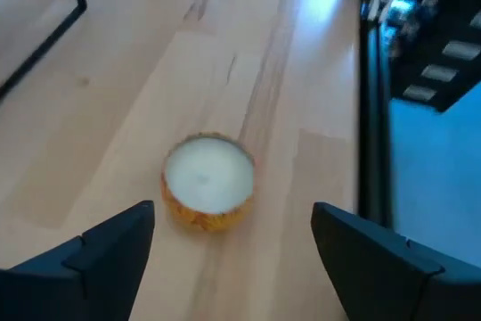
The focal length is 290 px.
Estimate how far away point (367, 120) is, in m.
0.26
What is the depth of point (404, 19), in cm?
39.7
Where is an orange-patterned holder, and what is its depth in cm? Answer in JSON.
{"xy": [199, 221], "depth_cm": 16.9}
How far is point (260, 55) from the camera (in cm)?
29.8
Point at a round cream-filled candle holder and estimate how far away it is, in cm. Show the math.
Position in the image: (207, 172)
Edges: (207, 133), (207, 231)
Apparent size = 231 - 133 = 98 px
Actual size ≈ 6.4 cm
Distance from the camera = focal length × actual size / apparent size = 290 × 6.4 / 98 = 18.9 cm
